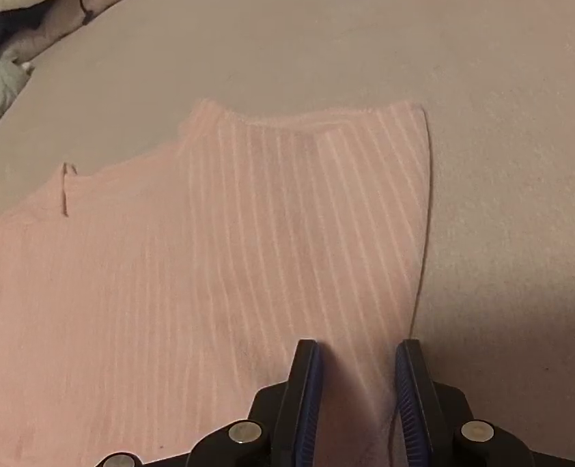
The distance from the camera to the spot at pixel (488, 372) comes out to 87 millimetres.
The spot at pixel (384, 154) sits 129 millimetres from the camera.
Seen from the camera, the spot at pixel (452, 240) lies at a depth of 107 millimetres.
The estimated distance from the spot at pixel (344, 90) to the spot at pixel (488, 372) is 115 millimetres.
